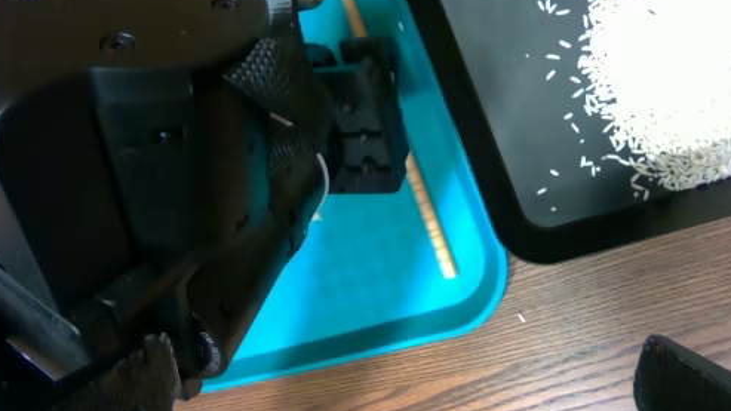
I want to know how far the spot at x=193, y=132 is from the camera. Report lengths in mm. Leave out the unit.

104

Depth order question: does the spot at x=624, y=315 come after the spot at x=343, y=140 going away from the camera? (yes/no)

Yes.

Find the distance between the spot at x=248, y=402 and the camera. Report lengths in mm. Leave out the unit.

399

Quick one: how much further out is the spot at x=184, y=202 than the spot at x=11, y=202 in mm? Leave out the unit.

24

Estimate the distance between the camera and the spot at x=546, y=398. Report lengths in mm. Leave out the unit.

295

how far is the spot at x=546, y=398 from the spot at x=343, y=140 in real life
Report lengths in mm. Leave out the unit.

208

